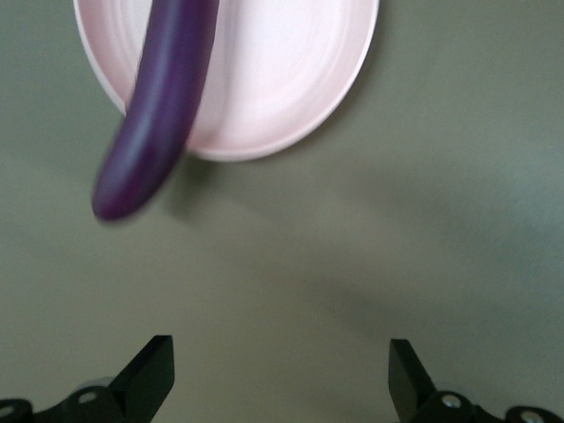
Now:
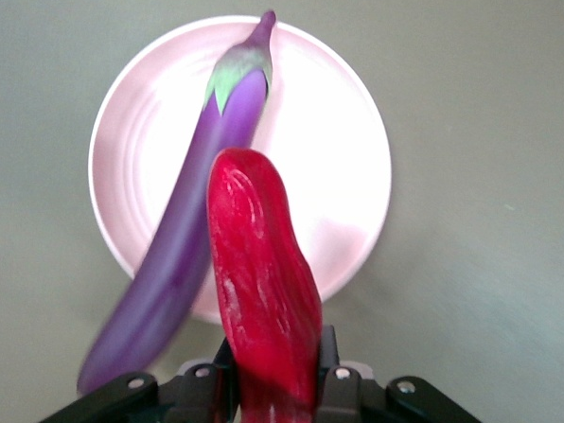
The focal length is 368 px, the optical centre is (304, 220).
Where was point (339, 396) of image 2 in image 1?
on the gripper
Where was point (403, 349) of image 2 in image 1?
[417, 176]
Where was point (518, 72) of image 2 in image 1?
out of view
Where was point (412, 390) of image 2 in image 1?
on the gripper
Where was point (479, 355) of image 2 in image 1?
[499, 173]
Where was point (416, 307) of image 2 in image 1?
[428, 128]
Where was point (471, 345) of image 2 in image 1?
[491, 164]
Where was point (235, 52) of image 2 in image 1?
out of view
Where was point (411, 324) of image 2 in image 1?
[423, 147]
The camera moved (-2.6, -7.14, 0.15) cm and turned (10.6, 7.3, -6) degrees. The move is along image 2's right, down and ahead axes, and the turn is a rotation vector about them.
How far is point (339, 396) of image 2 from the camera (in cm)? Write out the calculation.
In image 1: it moves with the camera, so can't triangulate
Estimated depth ≈ 10.3 cm
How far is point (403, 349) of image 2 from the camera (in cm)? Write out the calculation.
In image 1: (417, 176)
Lens distortion: small
Without the rotation = (417, 176) rotated by (-10.6, -7.3, 6) degrees = (367, 254)
Shift in y = 254 − 349 = -95 px
Pixels from centre = 254 − 220 = 34 px
Depth = (focal length × move down − pixels from centre × move ahead) / shift = (368 × (-7.14) − 34 × 0.15) / (-95) = (-2627.52 − 5.1) / (-95) = -2632.62 / (-95) = 27.7 cm
